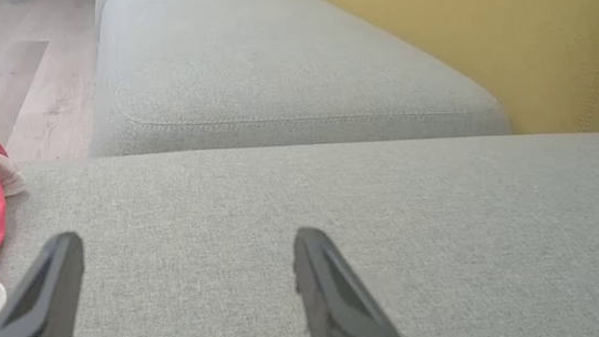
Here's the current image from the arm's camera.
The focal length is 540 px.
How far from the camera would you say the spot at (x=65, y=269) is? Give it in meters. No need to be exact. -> 0.09 m
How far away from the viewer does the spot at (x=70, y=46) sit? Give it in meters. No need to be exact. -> 2.21 m
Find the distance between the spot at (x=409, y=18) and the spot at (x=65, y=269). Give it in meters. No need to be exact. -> 1.12 m
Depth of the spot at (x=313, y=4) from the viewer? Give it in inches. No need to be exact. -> 50 in
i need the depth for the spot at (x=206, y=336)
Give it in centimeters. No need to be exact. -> 27 cm
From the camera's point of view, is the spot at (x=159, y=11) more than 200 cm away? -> no
